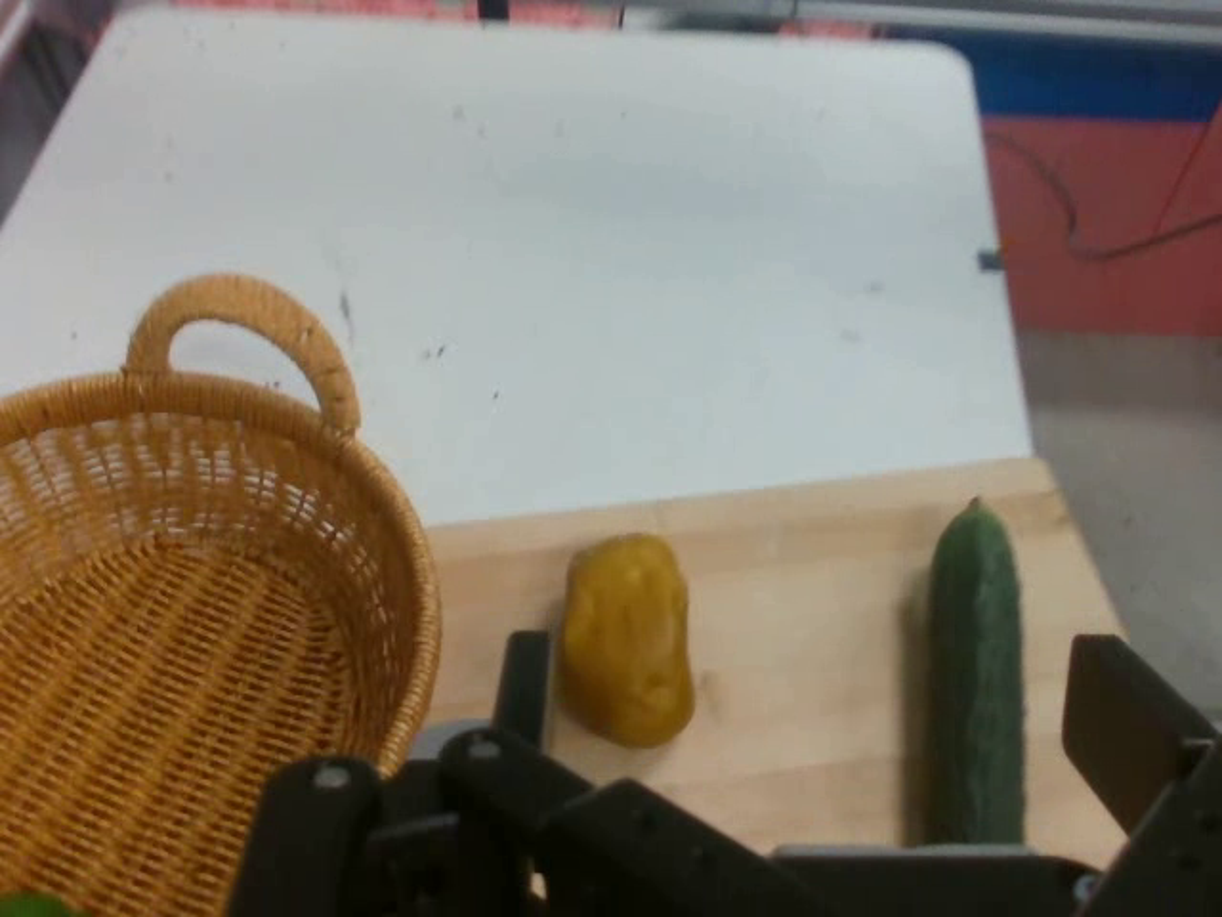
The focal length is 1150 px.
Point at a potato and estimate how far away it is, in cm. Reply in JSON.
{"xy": [629, 640], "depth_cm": 45.8}
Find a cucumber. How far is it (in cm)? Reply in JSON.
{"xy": [974, 669], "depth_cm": 46.7}
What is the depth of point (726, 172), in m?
0.716
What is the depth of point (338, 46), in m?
0.787
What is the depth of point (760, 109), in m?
0.753
